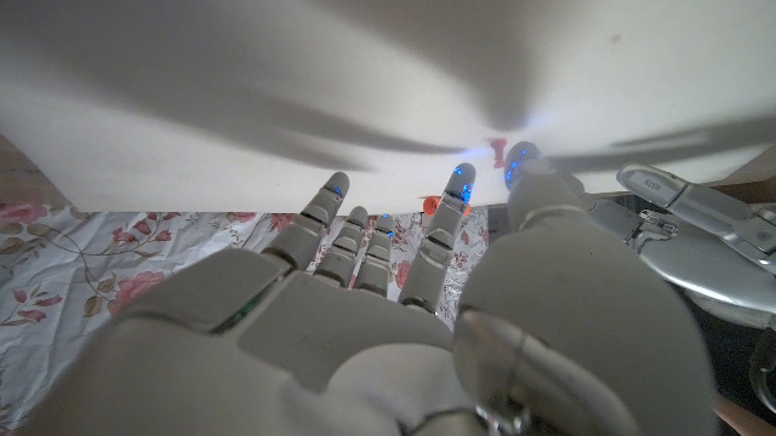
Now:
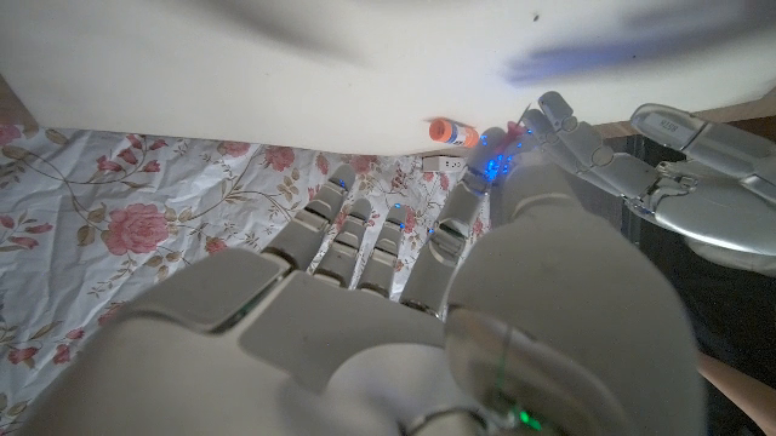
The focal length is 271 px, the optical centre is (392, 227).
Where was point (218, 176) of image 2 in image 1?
[225, 241]
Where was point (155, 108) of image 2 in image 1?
[176, 198]
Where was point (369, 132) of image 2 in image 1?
[370, 204]
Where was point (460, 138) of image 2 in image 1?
hidden
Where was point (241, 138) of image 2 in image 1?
[249, 210]
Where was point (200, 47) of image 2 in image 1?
[225, 171]
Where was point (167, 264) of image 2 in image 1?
hidden
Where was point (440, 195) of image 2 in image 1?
hidden
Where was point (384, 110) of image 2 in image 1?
[384, 193]
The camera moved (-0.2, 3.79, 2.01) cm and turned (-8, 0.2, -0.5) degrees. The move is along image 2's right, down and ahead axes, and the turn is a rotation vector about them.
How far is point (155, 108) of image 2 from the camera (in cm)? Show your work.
In image 1: (176, 198)
Lens distortion: small, but non-square pixels can throw off triangulation
Depth by eye ≈ 27.3 cm
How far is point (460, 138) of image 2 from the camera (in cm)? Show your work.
In image 1: hidden, so can't triangulate
Depth by eye ≈ 39.3 cm
